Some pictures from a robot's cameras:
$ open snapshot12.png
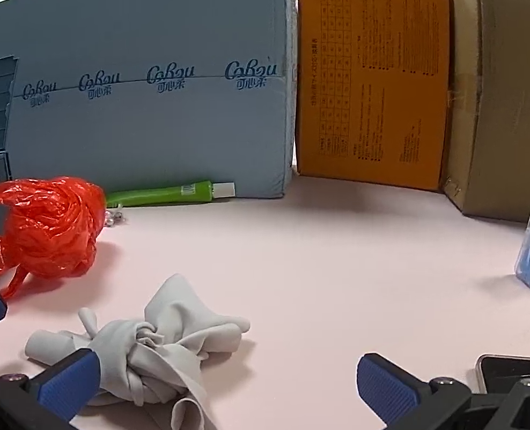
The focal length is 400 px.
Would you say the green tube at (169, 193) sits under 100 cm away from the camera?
Yep
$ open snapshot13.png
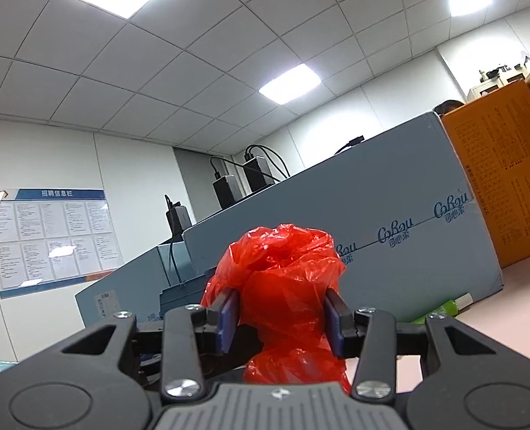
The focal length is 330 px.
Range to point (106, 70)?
210.4 cm
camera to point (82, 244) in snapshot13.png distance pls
229.6 cm
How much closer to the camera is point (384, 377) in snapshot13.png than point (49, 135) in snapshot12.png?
37.1 cm
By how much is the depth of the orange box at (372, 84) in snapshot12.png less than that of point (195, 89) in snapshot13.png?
237.5 cm
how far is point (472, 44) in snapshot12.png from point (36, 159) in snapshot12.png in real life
53.6 cm
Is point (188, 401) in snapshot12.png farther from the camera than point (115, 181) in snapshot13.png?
Nope
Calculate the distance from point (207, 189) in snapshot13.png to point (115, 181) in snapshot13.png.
144.7 cm
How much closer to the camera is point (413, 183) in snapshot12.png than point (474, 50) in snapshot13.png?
256.8 cm
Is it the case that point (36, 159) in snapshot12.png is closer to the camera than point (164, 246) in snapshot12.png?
Nope
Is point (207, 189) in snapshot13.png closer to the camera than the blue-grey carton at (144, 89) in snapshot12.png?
Nope
